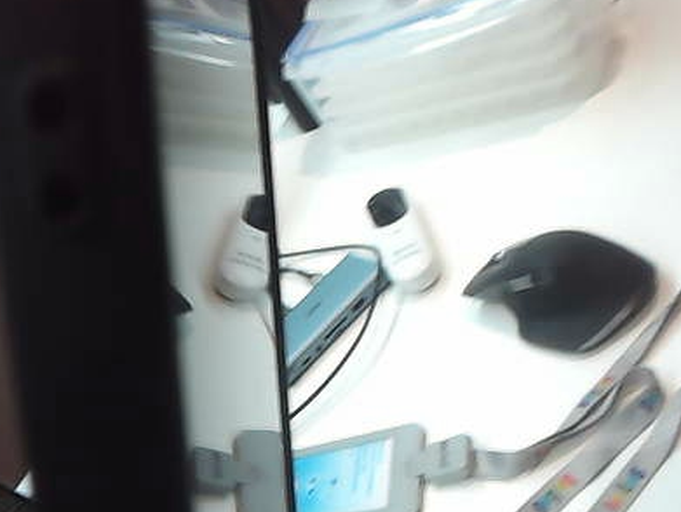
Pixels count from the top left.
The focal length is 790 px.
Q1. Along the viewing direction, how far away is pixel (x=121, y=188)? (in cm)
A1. 6.4

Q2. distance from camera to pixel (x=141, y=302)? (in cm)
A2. 6.6

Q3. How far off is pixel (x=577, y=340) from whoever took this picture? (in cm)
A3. 47.0

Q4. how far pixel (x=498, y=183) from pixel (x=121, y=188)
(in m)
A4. 0.598

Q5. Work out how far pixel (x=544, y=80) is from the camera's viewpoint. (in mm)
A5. 671

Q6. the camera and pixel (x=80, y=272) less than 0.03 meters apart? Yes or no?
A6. No.

